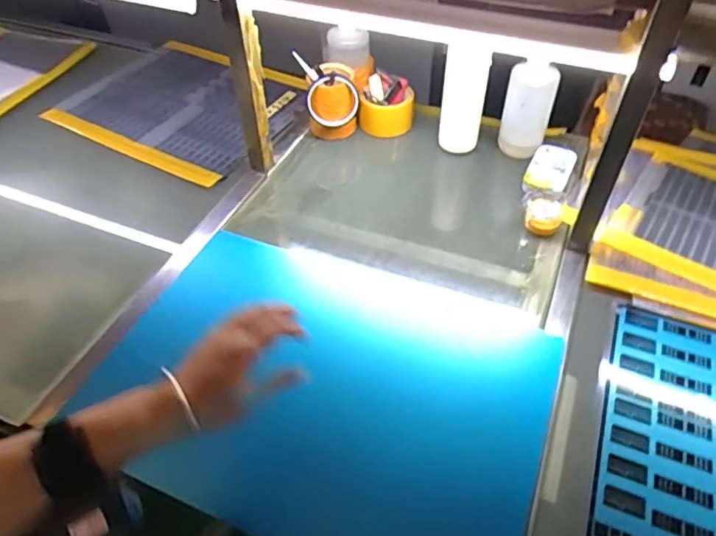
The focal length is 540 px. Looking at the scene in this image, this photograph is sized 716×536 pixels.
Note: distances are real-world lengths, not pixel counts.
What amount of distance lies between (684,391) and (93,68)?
3.554ft

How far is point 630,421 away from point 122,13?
1.078 meters

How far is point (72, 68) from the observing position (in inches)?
39.49

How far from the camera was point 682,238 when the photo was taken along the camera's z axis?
76.0 centimetres

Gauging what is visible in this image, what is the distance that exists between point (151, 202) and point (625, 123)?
2.371 feet

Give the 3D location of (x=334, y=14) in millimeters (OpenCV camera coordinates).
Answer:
(-36, -382, 813)

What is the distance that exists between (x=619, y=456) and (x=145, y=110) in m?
0.890

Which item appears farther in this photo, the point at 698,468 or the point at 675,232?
the point at 675,232

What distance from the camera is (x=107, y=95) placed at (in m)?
0.970

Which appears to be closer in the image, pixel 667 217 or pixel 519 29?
pixel 519 29

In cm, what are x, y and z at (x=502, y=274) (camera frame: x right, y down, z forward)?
(19.6, 0.9, 73.2)

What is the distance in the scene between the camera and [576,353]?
646 millimetres

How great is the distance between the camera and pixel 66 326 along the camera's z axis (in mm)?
656

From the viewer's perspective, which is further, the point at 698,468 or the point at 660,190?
the point at 660,190

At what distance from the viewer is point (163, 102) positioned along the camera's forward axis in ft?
3.155

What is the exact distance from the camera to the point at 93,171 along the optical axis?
88.1 centimetres

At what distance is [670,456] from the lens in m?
0.558

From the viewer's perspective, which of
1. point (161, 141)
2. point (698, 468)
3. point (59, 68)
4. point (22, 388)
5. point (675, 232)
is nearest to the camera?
point (698, 468)

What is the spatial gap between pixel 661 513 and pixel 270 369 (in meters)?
0.399

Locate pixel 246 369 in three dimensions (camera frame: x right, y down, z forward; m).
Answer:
(-0.093, 0.085, 0.450)

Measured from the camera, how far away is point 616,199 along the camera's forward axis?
0.818 metres

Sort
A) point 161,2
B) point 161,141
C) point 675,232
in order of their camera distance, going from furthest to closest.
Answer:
point 161,141 > point 675,232 > point 161,2

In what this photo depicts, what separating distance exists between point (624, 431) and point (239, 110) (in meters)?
0.772
